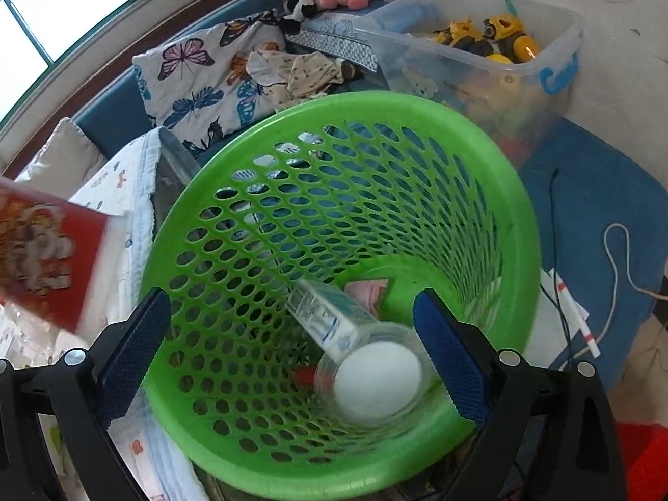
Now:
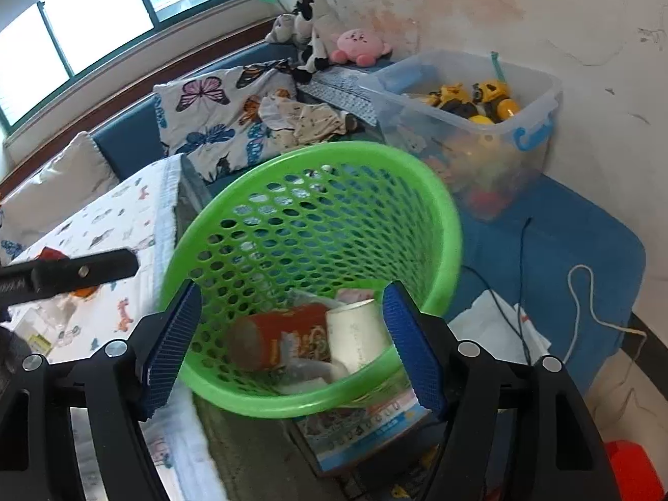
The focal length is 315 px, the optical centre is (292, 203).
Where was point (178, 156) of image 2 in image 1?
[156, 131]
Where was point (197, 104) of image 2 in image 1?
[180, 69]
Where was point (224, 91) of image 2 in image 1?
[207, 52]
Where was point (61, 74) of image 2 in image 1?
[40, 64]
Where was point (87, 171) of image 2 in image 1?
[74, 158]
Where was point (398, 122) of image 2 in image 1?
[403, 65]
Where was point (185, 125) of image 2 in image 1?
[170, 93]
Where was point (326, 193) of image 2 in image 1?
[331, 161]
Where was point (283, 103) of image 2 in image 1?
[272, 57]
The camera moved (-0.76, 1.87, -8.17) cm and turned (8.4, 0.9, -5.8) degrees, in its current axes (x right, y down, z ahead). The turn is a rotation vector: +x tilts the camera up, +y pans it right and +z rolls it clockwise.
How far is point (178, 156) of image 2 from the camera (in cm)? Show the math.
Same point in image 1: (156, 131)
Lens distortion: too large to triangulate
Estimated depth ≈ 60.2 cm
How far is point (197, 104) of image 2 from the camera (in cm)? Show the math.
Same point in image 1: (180, 69)
Lens distortion: too large to triangulate
Estimated depth ≈ 116.1 cm
